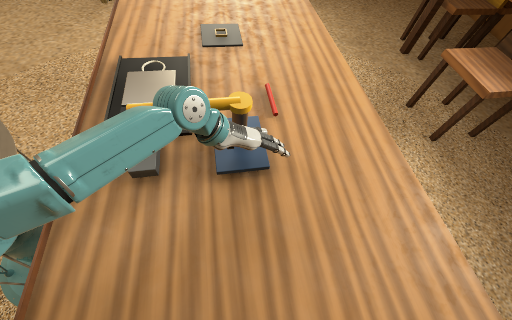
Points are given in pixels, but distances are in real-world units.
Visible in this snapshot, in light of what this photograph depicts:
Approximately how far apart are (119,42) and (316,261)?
94.1 centimetres

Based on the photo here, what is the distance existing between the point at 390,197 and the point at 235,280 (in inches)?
16.21

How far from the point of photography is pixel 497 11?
2.115 metres

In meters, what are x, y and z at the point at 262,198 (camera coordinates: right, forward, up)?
(0.015, 0.545, -0.090)

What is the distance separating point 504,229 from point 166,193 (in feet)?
6.567

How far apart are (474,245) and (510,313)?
13.21 inches

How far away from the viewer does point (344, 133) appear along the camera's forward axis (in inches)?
26.54

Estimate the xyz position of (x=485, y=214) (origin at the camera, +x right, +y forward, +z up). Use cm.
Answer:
(146.8, 149.7, -34.9)

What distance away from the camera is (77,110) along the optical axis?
1.717 metres

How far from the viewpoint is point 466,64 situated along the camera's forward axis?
1522 millimetres

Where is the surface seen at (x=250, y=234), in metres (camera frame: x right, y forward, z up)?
(-0.012, 0.498, -0.158)

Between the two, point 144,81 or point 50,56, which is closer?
point 144,81

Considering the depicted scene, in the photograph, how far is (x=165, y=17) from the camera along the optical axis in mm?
944

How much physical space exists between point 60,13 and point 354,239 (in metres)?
3.357

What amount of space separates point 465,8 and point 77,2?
3.784 metres

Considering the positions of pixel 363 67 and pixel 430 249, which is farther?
pixel 363 67

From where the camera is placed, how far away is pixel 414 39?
232.2cm

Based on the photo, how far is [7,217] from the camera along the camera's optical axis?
0.753 feet

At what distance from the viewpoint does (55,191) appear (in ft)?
0.798

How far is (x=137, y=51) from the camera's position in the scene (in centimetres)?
81.1

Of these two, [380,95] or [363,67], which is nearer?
[380,95]

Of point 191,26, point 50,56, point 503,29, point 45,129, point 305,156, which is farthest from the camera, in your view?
point 503,29

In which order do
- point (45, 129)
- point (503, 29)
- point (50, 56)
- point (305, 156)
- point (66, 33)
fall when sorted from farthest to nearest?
1. point (503, 29)
2. point (66, 33)
3. point (50, 56)
4. point (45, 129)
5. point (305, 156)
